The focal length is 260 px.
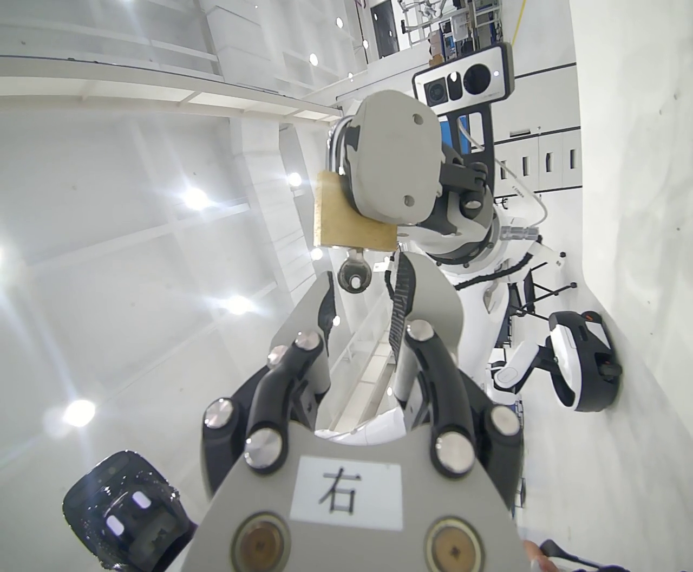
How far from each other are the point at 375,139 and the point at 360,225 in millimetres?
36

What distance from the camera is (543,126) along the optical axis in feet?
5.152

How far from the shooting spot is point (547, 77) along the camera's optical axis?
1510 mm

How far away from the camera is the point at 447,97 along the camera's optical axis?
0.178 metres

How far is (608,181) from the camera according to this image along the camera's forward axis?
30.4cm

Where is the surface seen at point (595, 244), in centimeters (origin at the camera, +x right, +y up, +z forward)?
(36.3, 4.1, 36.5)

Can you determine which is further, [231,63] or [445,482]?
[231,63]

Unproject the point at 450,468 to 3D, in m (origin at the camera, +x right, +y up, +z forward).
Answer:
(0.021, -0.041, 0.052)

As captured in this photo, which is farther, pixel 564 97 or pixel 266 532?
pixel 564 97

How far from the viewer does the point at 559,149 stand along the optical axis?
1.568 m

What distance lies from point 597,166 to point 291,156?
4.737 m

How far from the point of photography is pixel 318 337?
0.293 feet

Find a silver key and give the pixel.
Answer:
(353, 274)

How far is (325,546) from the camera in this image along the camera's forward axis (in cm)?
4.3

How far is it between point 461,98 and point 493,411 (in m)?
0.193

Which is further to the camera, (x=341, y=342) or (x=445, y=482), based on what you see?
(x=341, y=342)

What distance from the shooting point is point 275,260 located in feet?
13.020

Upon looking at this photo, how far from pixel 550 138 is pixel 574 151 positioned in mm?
166

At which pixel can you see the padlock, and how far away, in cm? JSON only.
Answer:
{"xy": [342, 216], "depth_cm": 11.1}
